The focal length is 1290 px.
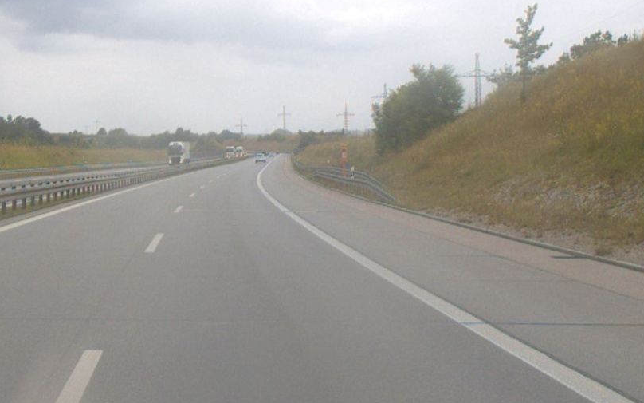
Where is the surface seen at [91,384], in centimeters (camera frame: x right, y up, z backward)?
(-159, -120, -886)

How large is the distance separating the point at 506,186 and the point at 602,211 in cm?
1185

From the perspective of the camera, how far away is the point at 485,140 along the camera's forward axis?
2328 inches

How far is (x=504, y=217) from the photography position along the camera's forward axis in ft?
108

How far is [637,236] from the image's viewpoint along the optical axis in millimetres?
23662

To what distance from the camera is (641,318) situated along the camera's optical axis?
13.5 metres

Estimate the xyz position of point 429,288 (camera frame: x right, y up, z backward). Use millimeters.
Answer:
(1339, -1040, -16327)

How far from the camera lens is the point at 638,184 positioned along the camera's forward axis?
2893 centimetres

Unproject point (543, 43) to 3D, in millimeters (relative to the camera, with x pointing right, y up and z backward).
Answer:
(10850, 7409, -63920)

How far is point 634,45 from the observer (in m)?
56.8

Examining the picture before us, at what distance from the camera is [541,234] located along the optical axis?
89.3 ft

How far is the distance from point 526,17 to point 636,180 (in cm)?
3608

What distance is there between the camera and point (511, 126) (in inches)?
2261

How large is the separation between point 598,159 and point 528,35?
30700 millimetres

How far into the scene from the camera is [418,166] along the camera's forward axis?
67.5 m

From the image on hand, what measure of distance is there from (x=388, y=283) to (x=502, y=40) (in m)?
49.5
